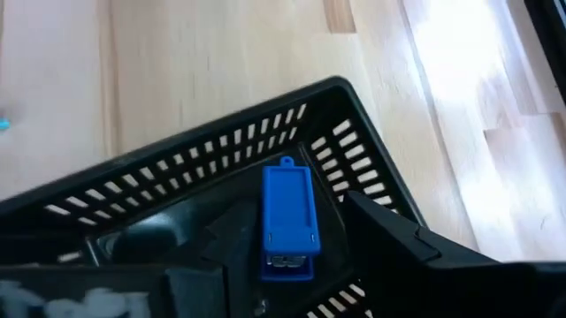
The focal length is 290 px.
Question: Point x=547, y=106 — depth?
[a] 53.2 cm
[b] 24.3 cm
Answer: [b] 24.3 cm

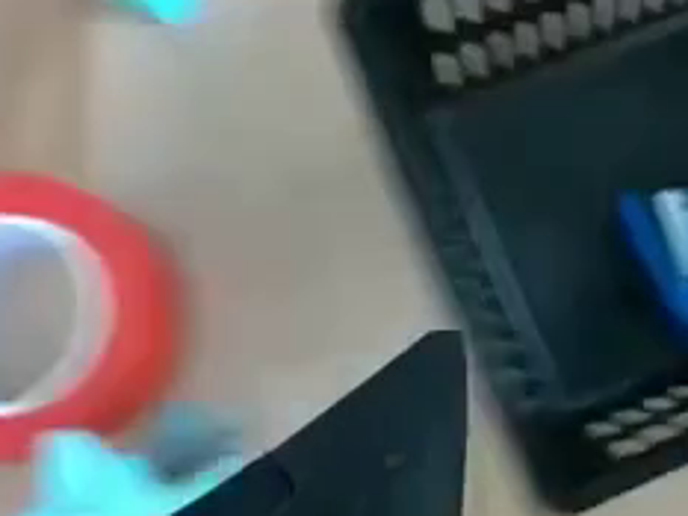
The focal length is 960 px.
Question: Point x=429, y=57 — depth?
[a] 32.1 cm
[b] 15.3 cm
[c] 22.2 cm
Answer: [c] 22.2 cm

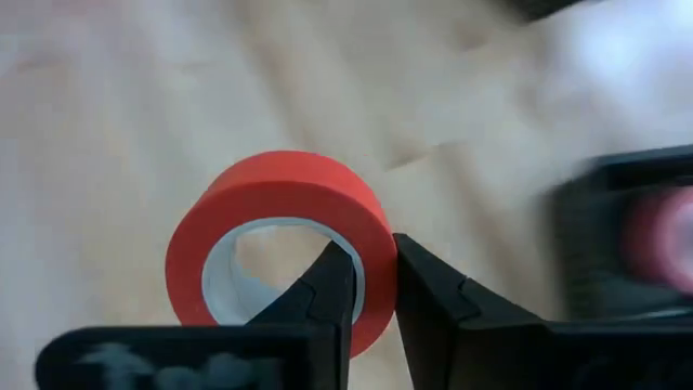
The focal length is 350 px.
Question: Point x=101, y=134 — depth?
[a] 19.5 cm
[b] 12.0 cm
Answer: [a] 19.5 cm

